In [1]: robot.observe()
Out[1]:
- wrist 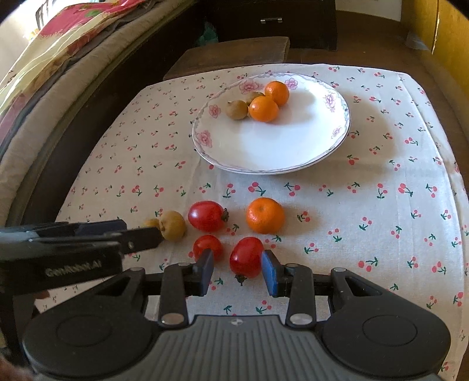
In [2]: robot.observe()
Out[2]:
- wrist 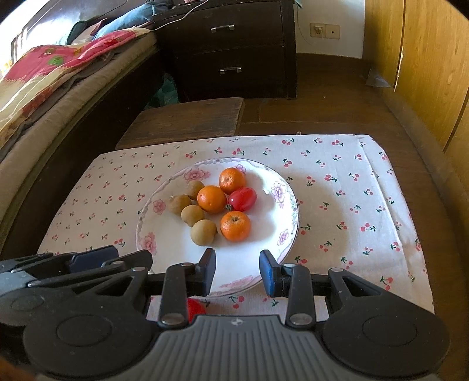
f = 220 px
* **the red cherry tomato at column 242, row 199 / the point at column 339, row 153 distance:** 17.9 cm
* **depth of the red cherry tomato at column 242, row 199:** 24.9 cm
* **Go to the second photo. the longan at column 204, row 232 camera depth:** 23.2 cm
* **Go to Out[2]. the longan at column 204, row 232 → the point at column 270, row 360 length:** 19.5 cm
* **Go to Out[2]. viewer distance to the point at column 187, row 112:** 45.5 cm
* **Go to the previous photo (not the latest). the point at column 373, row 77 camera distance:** 26.3 cm
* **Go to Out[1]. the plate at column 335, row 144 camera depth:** 18.5 cm
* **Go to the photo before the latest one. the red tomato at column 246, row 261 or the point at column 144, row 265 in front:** the red tomato at column 246, row 261
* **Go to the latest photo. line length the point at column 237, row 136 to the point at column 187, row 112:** 15.1 cm
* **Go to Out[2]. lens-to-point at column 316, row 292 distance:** 8.7 cm
